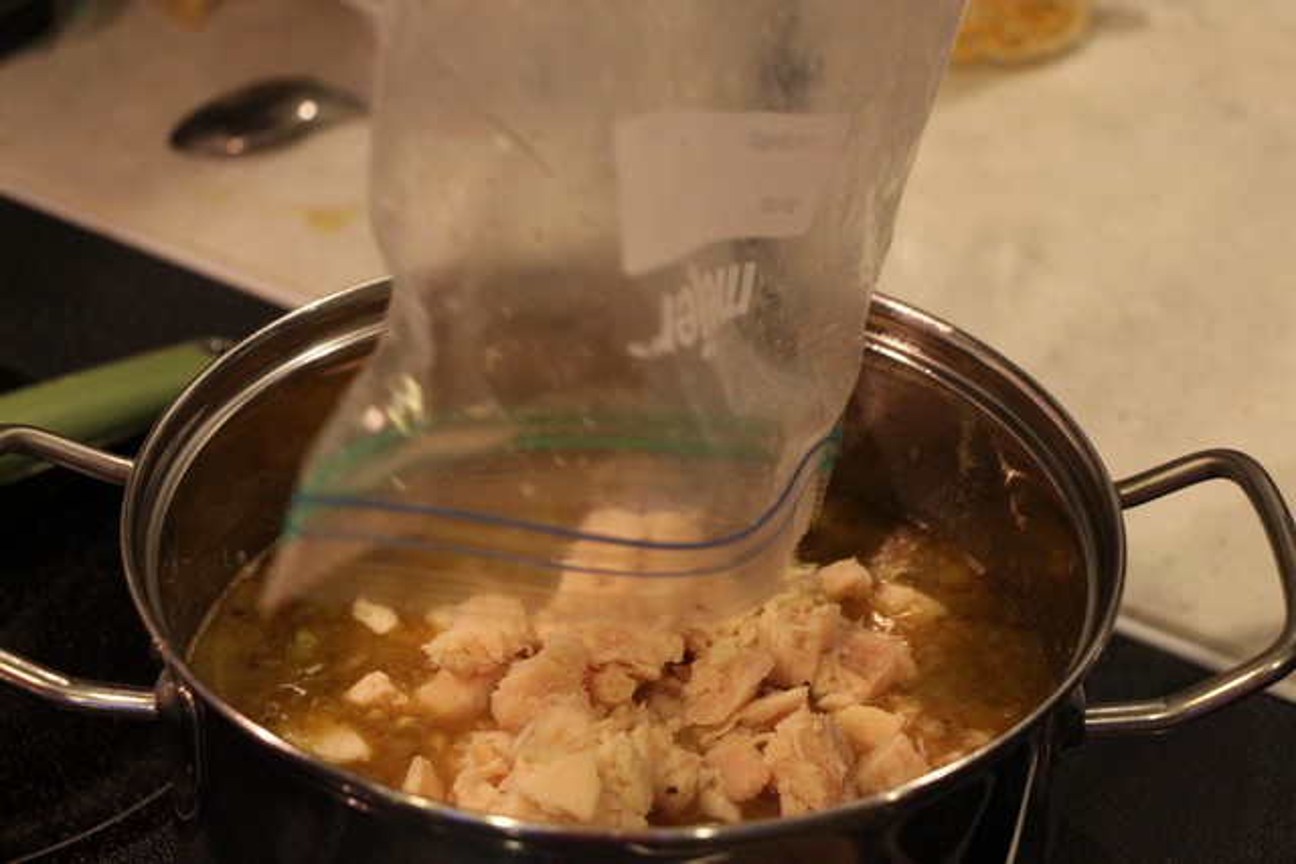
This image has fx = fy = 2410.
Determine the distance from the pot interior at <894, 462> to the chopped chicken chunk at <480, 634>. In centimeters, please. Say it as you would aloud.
Fourteen centimetres.

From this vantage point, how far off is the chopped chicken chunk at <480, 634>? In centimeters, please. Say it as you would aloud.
Fifty-six centimetres.

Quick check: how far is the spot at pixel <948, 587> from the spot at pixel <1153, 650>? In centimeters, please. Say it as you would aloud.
Seven centimetres.

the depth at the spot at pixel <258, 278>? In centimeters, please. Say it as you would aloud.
Seventy-eight centimetres.

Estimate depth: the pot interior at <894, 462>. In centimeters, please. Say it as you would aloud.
Sixty-four centimetres.

